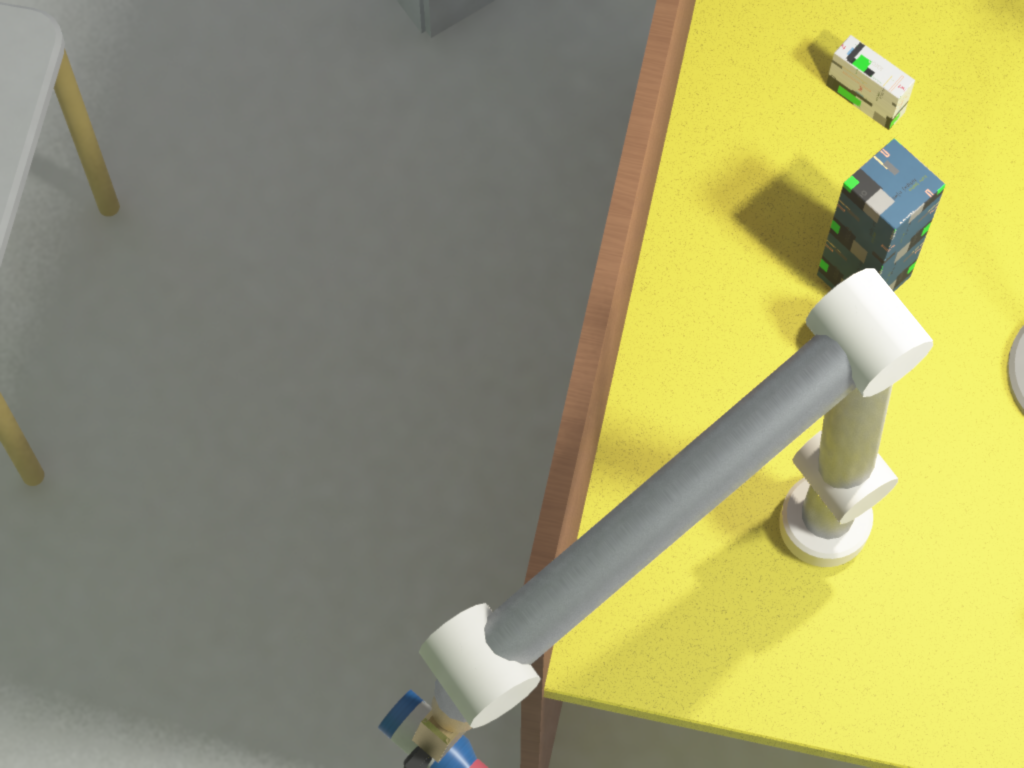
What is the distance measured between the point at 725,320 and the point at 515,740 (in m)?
0.714

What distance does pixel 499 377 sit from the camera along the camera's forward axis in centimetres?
306.7

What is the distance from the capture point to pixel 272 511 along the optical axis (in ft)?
9.848

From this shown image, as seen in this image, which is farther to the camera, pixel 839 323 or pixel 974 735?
pixel 974 735

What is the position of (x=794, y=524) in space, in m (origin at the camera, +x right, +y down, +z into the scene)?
(0.272, 0.135, 2.310)

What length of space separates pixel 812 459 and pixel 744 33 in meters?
0.574

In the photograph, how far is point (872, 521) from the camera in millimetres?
2315

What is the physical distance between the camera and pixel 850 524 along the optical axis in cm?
228.5

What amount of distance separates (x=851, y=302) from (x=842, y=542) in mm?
542

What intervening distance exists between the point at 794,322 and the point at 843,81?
0.872 ft

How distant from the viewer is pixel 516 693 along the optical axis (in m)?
1.883

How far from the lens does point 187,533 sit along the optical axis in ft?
9.813

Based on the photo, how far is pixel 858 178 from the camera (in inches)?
88.41

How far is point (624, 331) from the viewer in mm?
2421

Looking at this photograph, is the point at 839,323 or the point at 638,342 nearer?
the point at 839,323

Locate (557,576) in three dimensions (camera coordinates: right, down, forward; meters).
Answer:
(0.035, 0.149, 1.861)

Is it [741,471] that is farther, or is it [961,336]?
[961,336]

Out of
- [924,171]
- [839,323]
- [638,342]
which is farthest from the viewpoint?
[638,342]

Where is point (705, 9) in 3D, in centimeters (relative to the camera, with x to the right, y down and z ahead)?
(20.6, -39.8, 255.7)

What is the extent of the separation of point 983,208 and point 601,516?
518mm

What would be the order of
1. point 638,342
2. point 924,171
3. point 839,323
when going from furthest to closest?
point 638,342 → point 924,171 → point 839,323

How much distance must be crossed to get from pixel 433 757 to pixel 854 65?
34.23 inches

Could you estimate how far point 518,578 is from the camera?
9.743 ft
